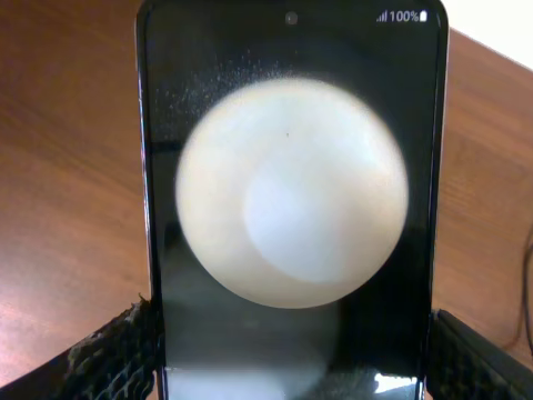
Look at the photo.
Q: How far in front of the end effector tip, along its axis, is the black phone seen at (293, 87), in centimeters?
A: Estimated 1.8 centimeters.
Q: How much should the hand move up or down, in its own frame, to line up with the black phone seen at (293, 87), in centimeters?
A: It's 5.9 centimeters up in the gripper's frame.
